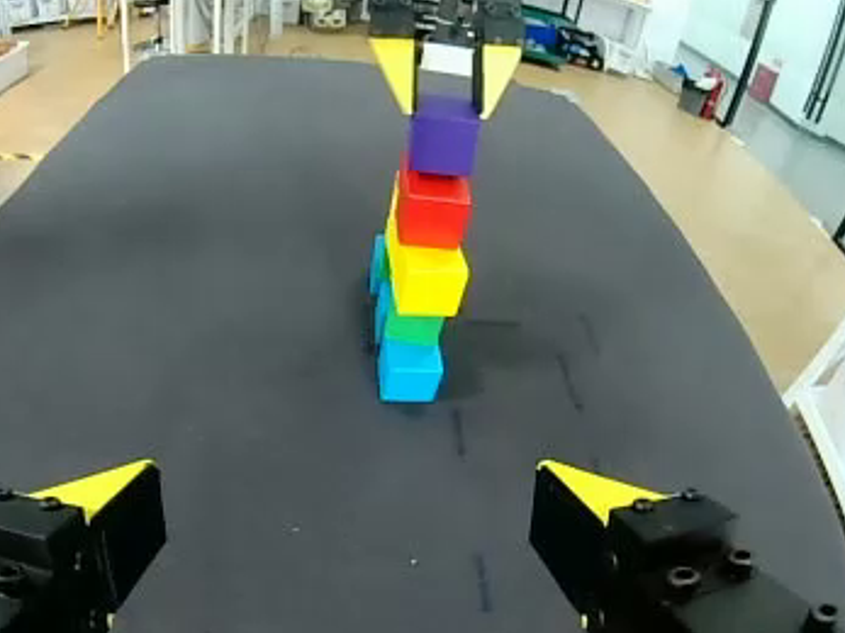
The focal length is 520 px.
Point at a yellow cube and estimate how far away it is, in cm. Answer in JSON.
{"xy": [429, 276], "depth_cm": 24.7}
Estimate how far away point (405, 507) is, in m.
0.241
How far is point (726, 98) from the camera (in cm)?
336.9
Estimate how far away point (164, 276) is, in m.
0.343
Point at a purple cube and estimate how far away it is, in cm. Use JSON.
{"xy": [444, 125], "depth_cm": 22.2}
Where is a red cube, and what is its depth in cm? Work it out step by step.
Position in the image: (434, 203)
Opposite edges: (398, 201), (471, 207)
Size in pixels = √((471 - 398)² + (207 - 201)²) = 73 px
Physical size ≈ 3.5 cm
Distance from the camera = focal length · physical size / size in pixels = 520 · 3.5 / 73 = 24.9 cm
